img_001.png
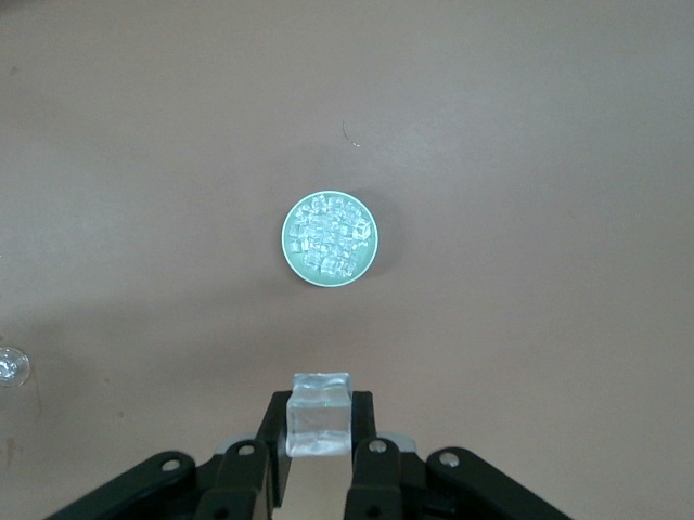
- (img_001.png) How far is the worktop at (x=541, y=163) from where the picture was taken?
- 61.5 cm
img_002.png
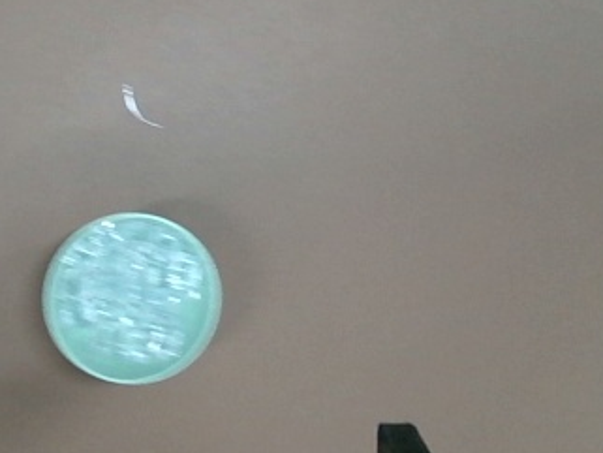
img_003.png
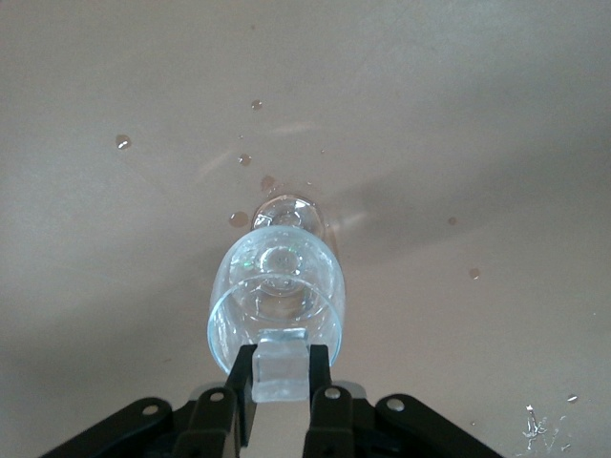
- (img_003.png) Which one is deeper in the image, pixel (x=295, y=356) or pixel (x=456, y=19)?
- pixel (x=456, y=19)
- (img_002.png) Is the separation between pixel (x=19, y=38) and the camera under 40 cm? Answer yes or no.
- no
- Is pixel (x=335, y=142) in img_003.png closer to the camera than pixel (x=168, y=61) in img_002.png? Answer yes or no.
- yes
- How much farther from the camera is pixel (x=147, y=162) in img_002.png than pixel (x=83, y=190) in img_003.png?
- 25.6 cm
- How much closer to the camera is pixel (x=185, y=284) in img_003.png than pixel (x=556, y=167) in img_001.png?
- 23.6 cm
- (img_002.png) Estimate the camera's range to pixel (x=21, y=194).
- 58.3 cm
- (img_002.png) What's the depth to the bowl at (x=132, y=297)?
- 58.5 cm
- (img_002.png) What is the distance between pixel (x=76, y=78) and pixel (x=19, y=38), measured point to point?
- 5.6 cm
